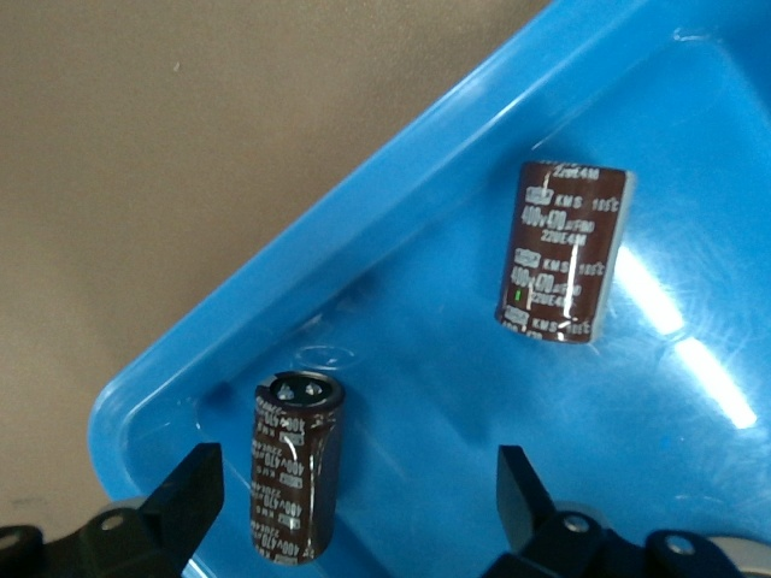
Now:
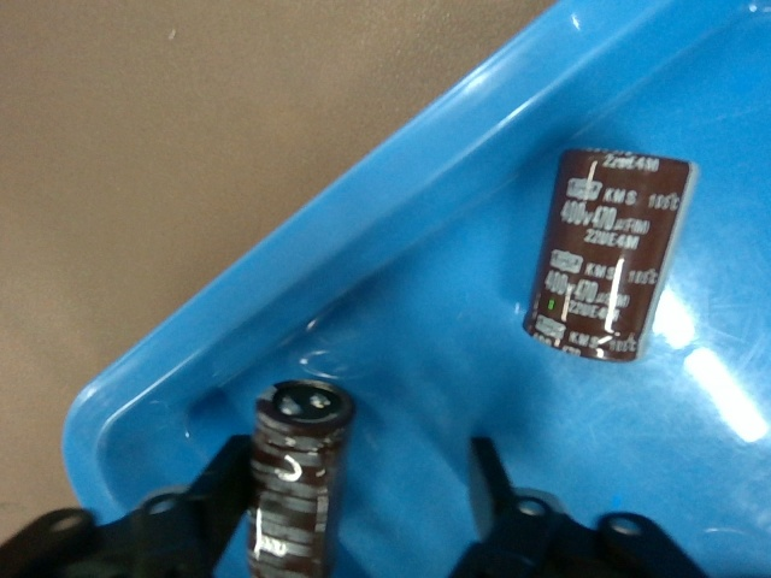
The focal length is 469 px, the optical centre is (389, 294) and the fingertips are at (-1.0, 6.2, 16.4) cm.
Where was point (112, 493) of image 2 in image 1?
[134, 481]
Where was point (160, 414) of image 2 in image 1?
[175, 407]
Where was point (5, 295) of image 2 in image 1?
[26, 305]
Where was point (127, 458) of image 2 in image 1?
[146, 448]
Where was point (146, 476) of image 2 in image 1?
[163, 463]
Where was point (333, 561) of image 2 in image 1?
[329, 531]
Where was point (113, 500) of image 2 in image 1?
[136, 486]
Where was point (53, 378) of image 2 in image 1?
[73, 380]
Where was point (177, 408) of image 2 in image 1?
[189, 401]
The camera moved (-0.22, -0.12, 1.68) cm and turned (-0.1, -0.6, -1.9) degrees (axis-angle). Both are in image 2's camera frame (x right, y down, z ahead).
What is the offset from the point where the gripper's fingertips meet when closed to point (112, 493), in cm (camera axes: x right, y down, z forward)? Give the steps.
Same point in image 1: (134, 481)
Lens distortion: small
With the camera's turn undone = (134, 481) rotated by (0.1, 0.6, 1.9) degrees = (135, 471)
Shift in x = 135 - 112 = 23 px
Pixels from centre = 135 - 389 = -254 px
Depth = (focal length · move right - pixels from centre · move ahead) / shift = (469 · (-0.22) - (-254) · 1.68) / 23 = (-103.18 - (-426.72)) / 23 = 323.54 / 23 = 14.1 cm
Right of the camera = (x - centre x) · depth / focal length = (112 - 389) · 14.1 / 469 = -8.3 cm
Down from the camera = (y - centre y) · depth / focal length = (493 - 294) · 14.1 / 469 = 6.0 cm
Offset = (right, down, depth) - fingertips = (-8.3, 6.0, 14.1) - (-1.0, 6.2, 16.4) = (-7.3, -0.2, -2.3) cm
Would closing now pinch that exact spot? no
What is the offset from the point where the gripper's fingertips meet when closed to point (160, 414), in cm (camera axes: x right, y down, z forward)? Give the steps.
Same point in image 1: (175, 407)
Lens distortion: small
With the camera's turn undone = (175, 407) rotated by (0.1, 0.6, 1.9) degrees = (177, 399)
Shift in x = 177 - 160 = 17 px
Pixels from centre = 177 - 389 = -212 px
Depth = (focal length · move right - pixels from centre · move ahead) / shift = (469 · (-0.22) - (-212) · 1.68) / 17 = (-103.18 - (-356.16)) / 17 = 252.98 / 17 = 14.9 cm
Right of the camera = (x - centre x) · depth / focal length = (160 - 389) · 14.9 / 469 = -7.3 cm
Down from the camera = (y - centre y) · depth / focal length = (414 - 294) · 14.9 / 469 = 3.8 cm
Offset = (right, down, depth) - fingertips = (-7.3, 3.8, 14.9) - (-1.0, 6.2, 16.4) = (-6.3, -2.4, -1.5) cm
Would closing now pinch that exact spot? no
